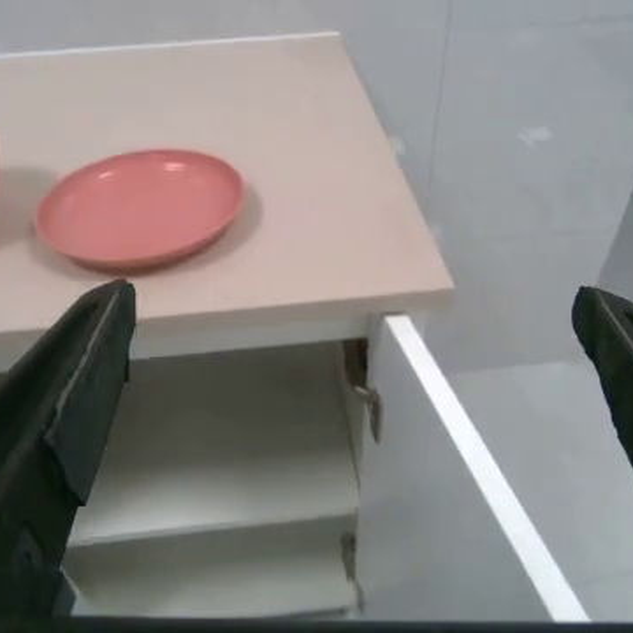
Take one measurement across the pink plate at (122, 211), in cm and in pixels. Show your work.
Real size ≈ 16.1 cm
Edges: (37, 221), (241, 198)
Apparent size = √((241 − 37)² + (221 − 198)²) = 205 px
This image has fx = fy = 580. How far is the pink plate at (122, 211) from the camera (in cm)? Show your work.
Distance from the camera = focal length × real size ÷ apparent size = 580 × 16.1 ÷ 205 = 45.6 cm
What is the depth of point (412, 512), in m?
0.472
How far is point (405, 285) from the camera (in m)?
0.425
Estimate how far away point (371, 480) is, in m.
0.597
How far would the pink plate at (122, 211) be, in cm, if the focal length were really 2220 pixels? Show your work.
Distance from the camera = focal length × real size ÷ apparent size = 2220 × 16.1 ÷ 205 = 174.4 cm
